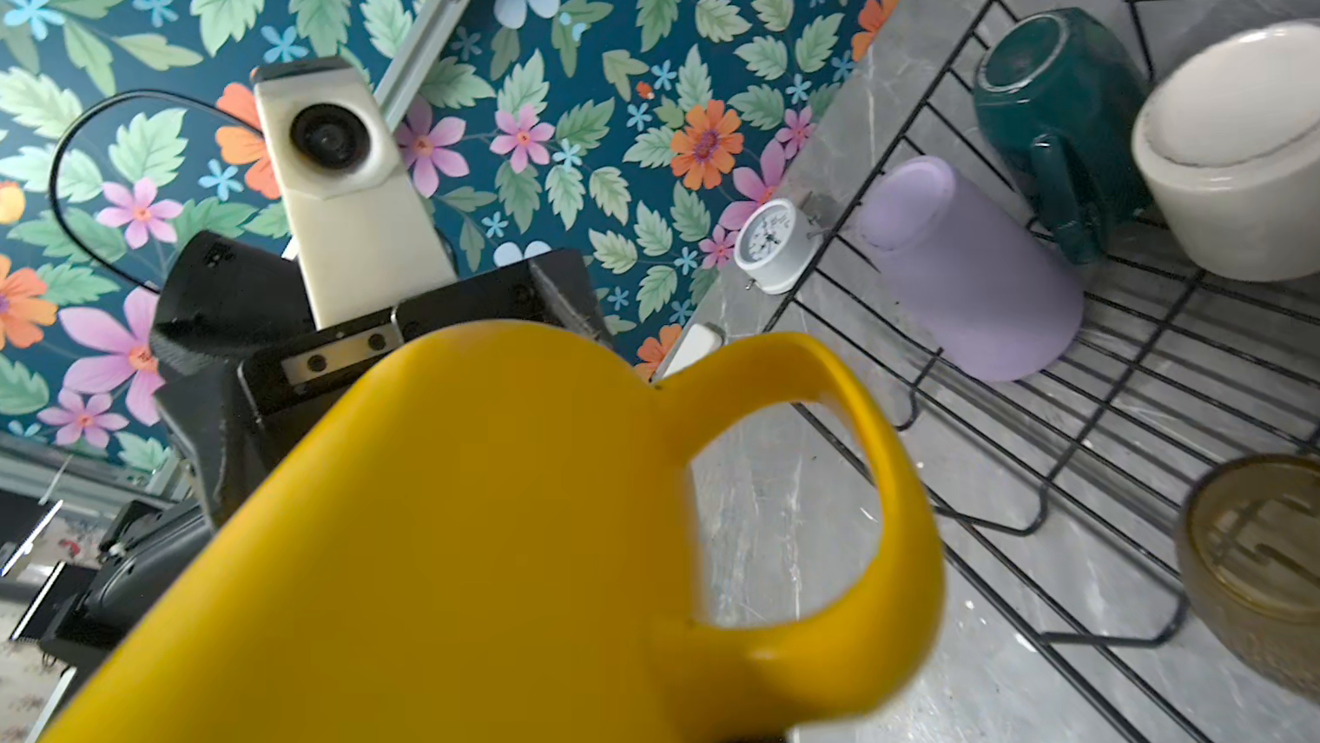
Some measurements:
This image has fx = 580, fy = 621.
In an upside-down mirrored copy of this picture, flipped only top to bottom, which half holds the lilac tumbler: left or right?
Right
In 'from the camera, the cream mug at (1282, 146) is on the ___ of the lilac tumbler', which option is correct, right or left?
Right
A lid slides in horizontally and hides the cream mug at (1282, 146) only after hiding the teal mug at (1057, 102). From which side of the image does it enter: left or right?
Left
